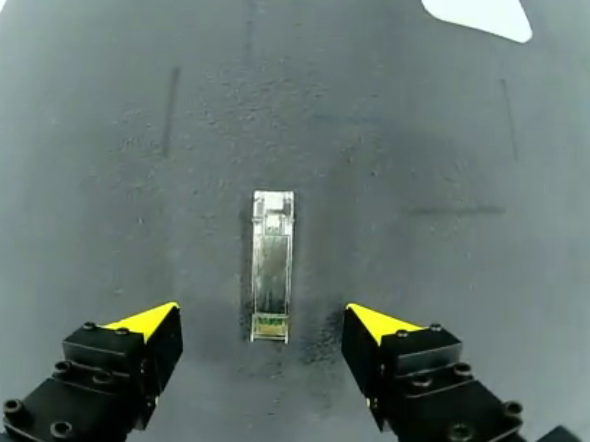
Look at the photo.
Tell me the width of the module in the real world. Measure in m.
approximately 0.016 metres

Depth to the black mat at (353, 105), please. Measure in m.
approximately 0.118 metres

